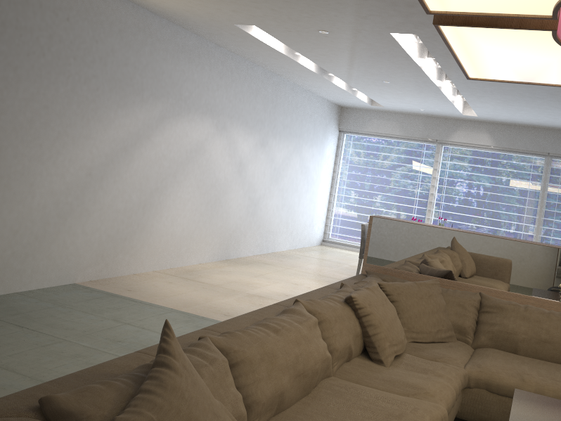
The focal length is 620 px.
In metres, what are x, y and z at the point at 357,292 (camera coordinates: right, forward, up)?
(0.38, 3.09, -0.40)

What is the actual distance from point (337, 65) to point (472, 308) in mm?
4042

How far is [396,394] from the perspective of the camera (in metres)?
2.57

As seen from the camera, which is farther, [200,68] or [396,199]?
[396,199]

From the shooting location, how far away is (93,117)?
5294mm

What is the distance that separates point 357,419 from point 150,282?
13.2 ft

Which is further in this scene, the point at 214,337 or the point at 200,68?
the point at 200,68

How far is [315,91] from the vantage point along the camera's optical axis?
9512mm

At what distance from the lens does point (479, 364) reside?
319 centimetres

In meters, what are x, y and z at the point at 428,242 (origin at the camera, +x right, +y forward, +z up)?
(0.96, 4.03, -0.20)

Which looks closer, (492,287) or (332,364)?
(332,364)

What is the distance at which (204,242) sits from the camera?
24.2 ft

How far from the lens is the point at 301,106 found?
30.7 feet

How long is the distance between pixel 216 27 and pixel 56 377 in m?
3.78

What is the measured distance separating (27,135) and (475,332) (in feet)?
11.3

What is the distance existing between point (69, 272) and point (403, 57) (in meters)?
3.67

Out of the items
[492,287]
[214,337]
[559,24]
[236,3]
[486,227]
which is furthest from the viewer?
[486,227]

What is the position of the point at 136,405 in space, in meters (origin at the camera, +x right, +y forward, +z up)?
(-0.32, 1.44, -0.44)

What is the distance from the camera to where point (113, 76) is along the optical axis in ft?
17.8

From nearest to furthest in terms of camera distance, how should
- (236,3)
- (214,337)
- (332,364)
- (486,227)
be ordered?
(214,337) → (332,364) → (236,3) → (486,227)

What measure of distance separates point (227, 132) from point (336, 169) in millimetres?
4089

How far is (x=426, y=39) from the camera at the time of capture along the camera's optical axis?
202 inches

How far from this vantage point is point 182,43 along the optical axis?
627 centimetres
